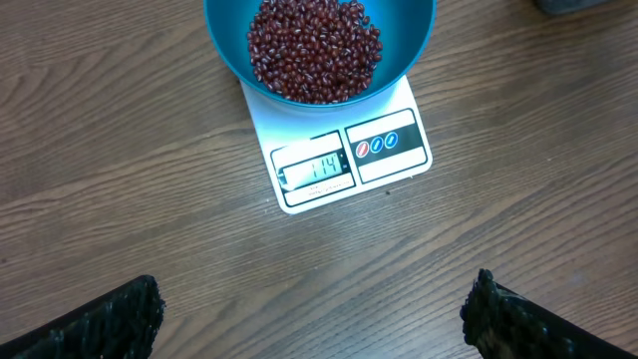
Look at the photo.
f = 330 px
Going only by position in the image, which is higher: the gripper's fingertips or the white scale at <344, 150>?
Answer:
the white scale at <344, 150>
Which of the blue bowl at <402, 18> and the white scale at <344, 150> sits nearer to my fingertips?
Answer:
the white scale
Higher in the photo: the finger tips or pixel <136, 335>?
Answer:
the finger tips
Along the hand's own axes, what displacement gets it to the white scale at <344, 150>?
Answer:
23 mm right, 36 mm down, 214 mm forward
